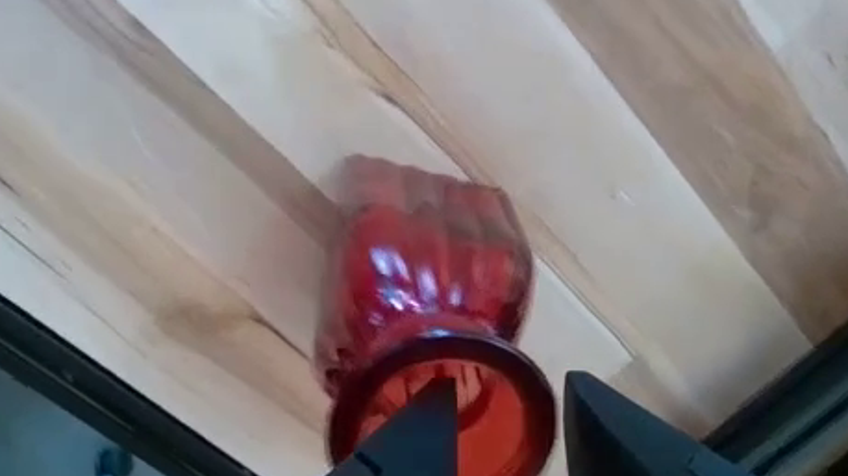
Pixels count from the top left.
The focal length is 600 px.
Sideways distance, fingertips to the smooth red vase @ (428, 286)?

1.6 cm left.

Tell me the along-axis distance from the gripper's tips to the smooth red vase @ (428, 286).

Approximately 2.2 cm.

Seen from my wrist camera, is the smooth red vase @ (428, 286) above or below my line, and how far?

1.4 cm up.

